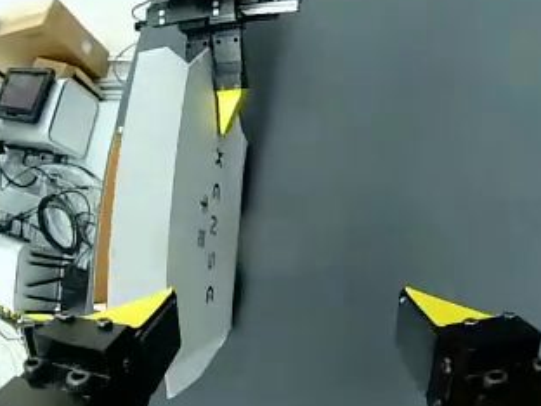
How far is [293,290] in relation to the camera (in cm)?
35.2

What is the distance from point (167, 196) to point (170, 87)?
6.8 cm

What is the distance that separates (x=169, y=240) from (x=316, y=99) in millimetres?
246

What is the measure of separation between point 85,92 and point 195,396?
1124 millimetres

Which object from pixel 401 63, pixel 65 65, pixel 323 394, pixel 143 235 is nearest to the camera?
pixel 143 235

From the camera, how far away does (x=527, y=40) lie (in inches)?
13.96

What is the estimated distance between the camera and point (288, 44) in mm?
401

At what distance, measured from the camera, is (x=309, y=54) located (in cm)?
39.5

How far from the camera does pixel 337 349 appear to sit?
335mm

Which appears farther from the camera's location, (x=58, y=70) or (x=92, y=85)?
(x=92, y=85)

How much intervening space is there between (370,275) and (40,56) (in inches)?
55.06

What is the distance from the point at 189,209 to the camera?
237mm

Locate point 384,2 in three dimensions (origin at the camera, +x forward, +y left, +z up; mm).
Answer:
(394, -142, 251)

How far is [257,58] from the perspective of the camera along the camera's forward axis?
1.324 feet

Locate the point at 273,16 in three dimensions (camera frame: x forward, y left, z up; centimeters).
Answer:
(26.2, -0.1, 14.7)

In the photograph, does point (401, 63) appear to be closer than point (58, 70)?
Yes

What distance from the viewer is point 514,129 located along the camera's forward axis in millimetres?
341

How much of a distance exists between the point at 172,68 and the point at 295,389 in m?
0.310

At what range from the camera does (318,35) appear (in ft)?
1.306

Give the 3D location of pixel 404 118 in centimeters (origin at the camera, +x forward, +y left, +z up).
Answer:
(36.4, -14.3, 8.9)

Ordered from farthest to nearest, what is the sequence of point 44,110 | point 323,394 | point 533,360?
point 44,110 > point 323,394 > point 533,360

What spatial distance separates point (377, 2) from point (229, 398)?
19.32 inches

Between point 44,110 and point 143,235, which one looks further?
point 44,110
